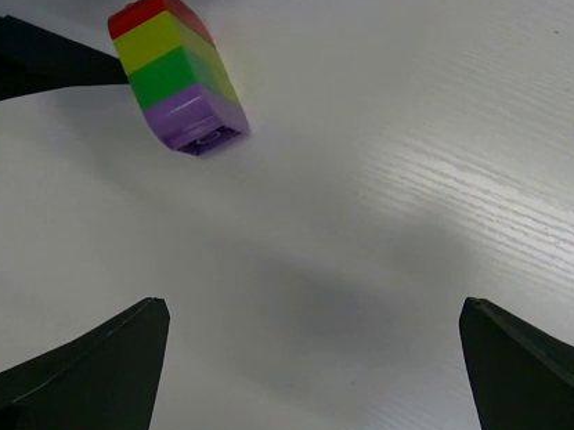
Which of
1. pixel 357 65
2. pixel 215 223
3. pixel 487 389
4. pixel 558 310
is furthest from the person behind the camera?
pixel 215 223

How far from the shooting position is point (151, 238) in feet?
1.098

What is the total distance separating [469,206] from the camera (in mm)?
286

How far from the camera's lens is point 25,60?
242mm

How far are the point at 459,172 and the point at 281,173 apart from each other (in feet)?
0.325

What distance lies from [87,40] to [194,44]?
0.101 metres

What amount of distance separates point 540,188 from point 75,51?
0.800ft

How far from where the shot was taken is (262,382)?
0.316 m

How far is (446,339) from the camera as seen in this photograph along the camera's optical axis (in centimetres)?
28.9

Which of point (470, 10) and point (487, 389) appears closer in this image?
point (487, 389)

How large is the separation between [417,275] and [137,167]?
178 millimetres

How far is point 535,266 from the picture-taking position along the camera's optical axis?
0.277 meters

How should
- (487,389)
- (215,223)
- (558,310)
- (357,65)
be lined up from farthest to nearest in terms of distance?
(215,223) → (357,65) → (558,310) → (487,389)

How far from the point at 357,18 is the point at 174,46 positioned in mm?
103

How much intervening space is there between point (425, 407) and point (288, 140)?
0.549 feet

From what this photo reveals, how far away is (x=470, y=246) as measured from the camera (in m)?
0.286

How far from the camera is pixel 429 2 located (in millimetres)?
292

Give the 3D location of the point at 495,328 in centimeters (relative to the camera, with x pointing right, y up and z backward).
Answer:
(4.7, -2.5, -11.8)

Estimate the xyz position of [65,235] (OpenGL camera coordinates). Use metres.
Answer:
(-0.139, -0.013, -0.351)

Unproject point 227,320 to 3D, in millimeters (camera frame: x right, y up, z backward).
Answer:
(-35, -62, -322)

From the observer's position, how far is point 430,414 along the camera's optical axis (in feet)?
0.955

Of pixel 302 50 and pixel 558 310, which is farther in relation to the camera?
pixel 302 50
